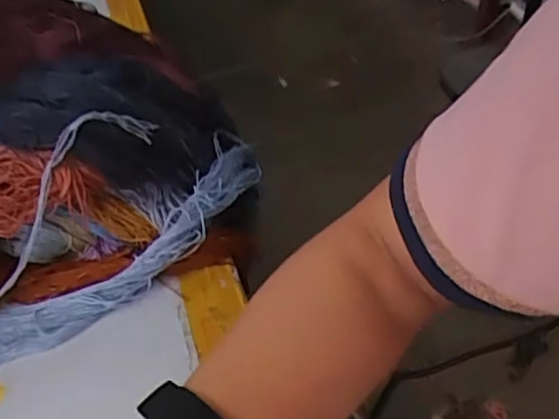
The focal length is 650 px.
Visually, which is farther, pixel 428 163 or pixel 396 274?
pixel 396 274

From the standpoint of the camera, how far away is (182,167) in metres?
0.49

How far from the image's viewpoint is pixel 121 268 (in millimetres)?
481

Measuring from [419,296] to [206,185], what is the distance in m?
0.21

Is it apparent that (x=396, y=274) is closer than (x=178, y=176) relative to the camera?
Yes

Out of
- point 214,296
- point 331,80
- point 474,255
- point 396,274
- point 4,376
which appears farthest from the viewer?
point 331,80

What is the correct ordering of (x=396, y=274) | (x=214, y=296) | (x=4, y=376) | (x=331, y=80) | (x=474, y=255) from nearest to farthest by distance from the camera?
1. (x=474, y=255)
2. (x=396, y=274)
3. (x=4, y=376)
4. (x=214, y=296)
5. (x=331, y=80)

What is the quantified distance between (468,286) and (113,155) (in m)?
0.27

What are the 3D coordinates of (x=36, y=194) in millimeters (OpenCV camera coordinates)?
(-173, -11, 457)

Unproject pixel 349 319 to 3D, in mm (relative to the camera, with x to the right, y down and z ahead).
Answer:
(35, 55, 326)

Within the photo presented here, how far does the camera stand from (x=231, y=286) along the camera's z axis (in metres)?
0.49

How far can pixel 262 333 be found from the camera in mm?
318

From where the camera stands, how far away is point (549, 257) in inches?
10.57

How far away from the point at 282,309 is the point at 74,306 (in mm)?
201

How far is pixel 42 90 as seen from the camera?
1.519 ft

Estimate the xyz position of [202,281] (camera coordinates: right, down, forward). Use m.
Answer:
(-0.059, 0.055, 0.490)

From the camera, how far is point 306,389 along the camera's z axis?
12.57 inches

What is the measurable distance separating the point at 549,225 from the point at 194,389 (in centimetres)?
17.5

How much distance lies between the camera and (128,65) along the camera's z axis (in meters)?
0.52

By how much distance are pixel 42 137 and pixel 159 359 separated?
17.3cm

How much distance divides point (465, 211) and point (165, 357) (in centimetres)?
25.0

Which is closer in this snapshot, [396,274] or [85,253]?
[396,274]

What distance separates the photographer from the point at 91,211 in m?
0.49
